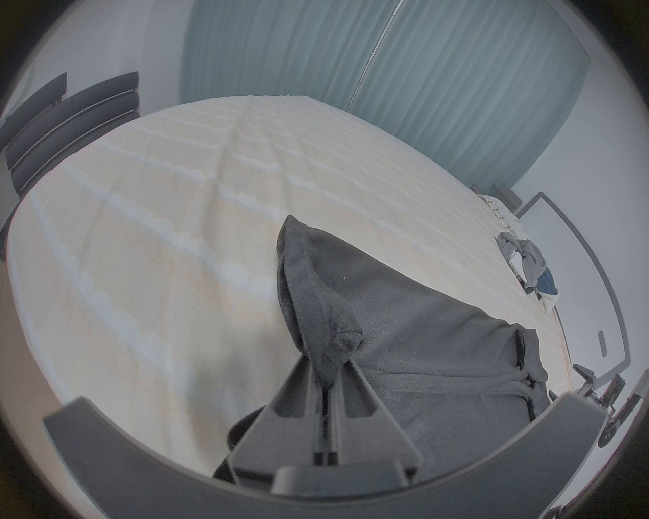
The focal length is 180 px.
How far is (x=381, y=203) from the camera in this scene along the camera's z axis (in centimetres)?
26.3

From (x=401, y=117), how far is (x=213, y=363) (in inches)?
62.63

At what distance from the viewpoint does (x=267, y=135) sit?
0.27 metres

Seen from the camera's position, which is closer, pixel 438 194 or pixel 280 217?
pixel 280 217

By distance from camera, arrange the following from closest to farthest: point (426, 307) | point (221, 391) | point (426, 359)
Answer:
point (221, 391)
point (426, 359)
point (426, 307)

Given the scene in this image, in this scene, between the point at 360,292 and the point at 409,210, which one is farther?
the point at 409,210

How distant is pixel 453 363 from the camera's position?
0.14 m

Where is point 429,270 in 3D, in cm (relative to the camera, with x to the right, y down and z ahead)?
(14.0, 1.3, 21.0)

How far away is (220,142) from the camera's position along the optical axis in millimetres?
207

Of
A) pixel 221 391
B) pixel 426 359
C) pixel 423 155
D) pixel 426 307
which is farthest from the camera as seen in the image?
pixel 423 155

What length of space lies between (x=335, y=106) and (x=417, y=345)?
4.958 feet

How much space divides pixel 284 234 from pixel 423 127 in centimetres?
154.0

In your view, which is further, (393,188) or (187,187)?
(393,188)

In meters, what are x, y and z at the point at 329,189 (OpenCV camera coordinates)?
(0.008, -0.097, 0.231)

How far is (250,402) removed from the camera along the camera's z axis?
75mm

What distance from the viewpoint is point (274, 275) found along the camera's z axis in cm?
12.8

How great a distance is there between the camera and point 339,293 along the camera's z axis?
13.5 cm

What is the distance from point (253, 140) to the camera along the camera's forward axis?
0.786 ft

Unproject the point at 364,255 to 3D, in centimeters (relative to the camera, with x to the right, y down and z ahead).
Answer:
(3.9, -0.4, 16.4)

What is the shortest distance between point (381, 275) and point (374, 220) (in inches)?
3.75

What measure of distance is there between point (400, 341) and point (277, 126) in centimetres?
43.8

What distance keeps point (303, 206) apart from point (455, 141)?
1629 millimetres

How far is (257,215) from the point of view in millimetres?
159
